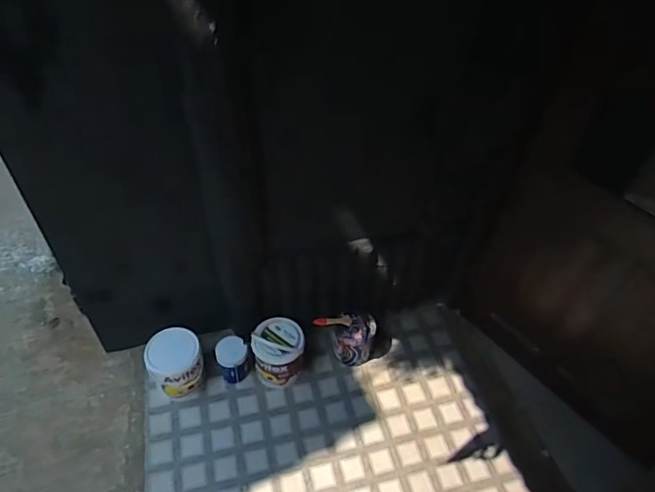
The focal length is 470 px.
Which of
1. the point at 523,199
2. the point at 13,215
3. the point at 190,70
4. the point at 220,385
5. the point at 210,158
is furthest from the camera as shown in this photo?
the point at 13,215

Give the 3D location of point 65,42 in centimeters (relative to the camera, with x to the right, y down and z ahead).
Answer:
(-58.8, -45.5, 106.0)

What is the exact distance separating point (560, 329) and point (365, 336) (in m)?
0.740

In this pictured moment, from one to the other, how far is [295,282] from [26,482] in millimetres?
1080

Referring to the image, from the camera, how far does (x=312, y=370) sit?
1.810m

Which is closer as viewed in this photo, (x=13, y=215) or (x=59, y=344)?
(x=59, y=344)

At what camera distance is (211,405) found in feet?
5.547

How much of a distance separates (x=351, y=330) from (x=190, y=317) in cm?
59.6

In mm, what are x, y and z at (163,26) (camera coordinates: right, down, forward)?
(-382, -511, 1102)

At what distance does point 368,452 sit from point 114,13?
1.491 m

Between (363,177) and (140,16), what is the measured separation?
3.806ft

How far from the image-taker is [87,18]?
1.049m

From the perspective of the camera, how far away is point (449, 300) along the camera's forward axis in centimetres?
202.4

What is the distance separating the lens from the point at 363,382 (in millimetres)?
1801

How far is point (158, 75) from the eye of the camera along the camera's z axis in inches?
45.91

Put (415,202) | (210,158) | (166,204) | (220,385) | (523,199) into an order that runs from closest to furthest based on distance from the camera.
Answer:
(210,158)
(166,204)
(523,199)
(220,385)
(415,202)

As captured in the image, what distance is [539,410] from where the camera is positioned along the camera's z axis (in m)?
1.894

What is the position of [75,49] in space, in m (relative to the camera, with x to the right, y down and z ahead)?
(-0.573, -0.447, 1.074)

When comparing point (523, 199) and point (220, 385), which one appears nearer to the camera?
point (523, 199)

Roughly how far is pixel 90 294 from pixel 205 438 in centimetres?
64.4

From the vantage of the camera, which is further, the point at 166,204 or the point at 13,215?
the point at 13,215

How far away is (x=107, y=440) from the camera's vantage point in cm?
159.7

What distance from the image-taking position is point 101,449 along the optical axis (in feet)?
5.178
